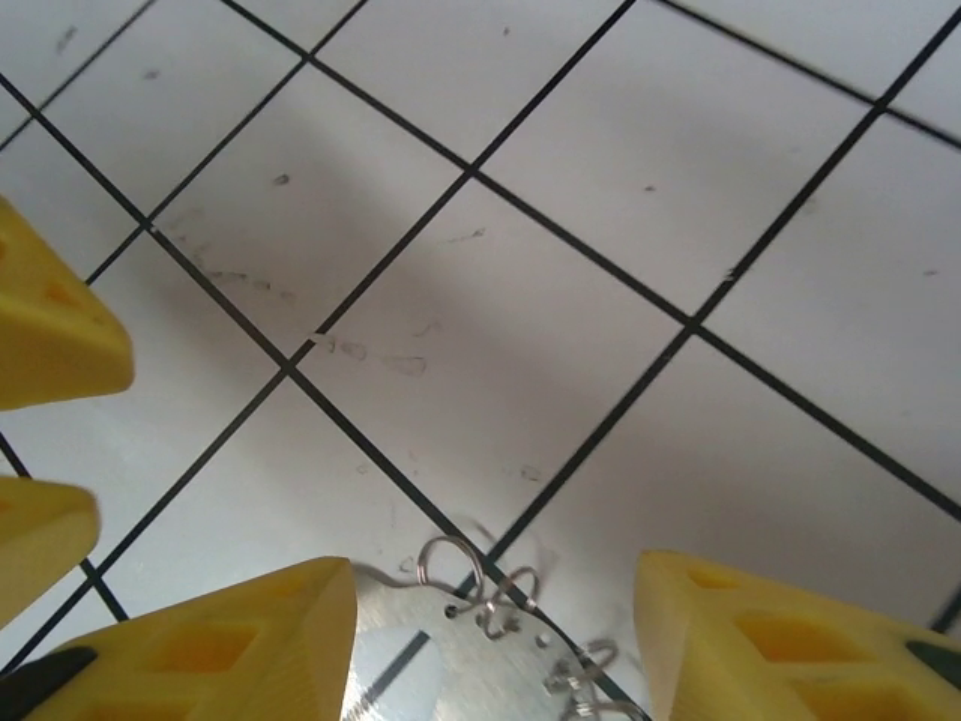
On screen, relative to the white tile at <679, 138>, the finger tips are lower.
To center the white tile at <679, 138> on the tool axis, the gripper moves 2.7 inches right and 2.0 inches up.
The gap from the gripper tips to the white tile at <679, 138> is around 7.0 inches.
